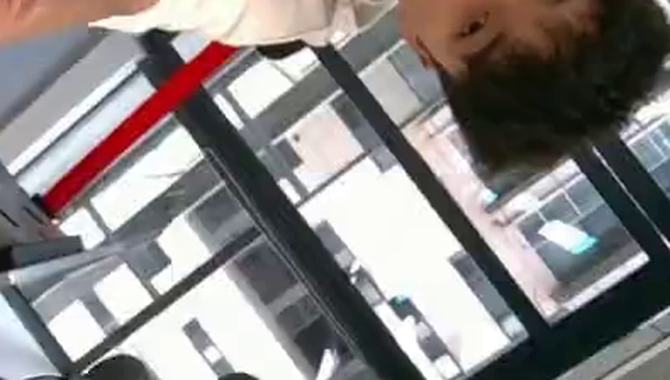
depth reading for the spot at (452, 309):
11.4ft.
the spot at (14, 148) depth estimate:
10.8ft.
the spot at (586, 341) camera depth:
10.8ft.
